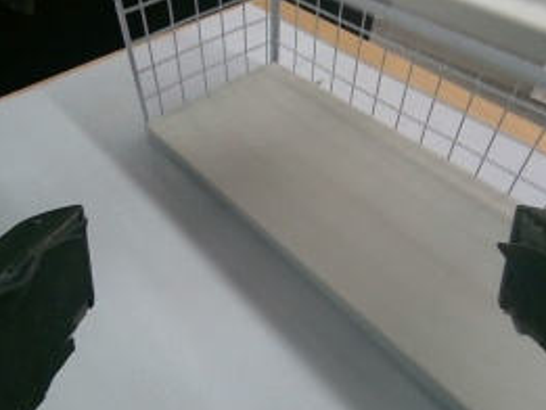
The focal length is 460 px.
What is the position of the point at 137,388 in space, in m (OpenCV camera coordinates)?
(-0.078, 0.105, 0.259)

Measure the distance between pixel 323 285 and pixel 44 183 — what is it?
9.62 inches

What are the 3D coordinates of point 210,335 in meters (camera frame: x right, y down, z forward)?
(-0.039, 0.080, 0.280)

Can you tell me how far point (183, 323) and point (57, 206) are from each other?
15.1cm

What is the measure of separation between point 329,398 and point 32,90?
412mm

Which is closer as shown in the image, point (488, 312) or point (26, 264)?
point (26, 264)

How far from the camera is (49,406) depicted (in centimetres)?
25.2

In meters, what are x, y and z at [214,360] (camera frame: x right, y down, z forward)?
(-0.035, 0.092, 0.269)

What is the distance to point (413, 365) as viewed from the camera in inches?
10.00

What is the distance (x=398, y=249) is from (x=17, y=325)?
0.267 meters

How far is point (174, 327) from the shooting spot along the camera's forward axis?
28.4cm

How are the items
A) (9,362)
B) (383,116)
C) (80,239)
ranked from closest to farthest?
(9,362), (80,239), (383,116)

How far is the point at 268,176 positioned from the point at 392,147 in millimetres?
104

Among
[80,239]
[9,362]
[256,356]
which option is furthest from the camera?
[256,356]

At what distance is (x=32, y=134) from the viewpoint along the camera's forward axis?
40.9 cm

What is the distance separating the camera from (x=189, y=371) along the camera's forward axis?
0.871 ft

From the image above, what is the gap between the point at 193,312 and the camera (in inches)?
11.45

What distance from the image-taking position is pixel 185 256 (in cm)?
32.0

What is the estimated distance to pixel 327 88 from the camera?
448mm

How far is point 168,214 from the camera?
0.345 metres

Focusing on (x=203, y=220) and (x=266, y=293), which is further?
(x=203, y=220)

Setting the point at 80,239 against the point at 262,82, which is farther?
the point at 262,82

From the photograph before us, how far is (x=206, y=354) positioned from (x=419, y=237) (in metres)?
0.159
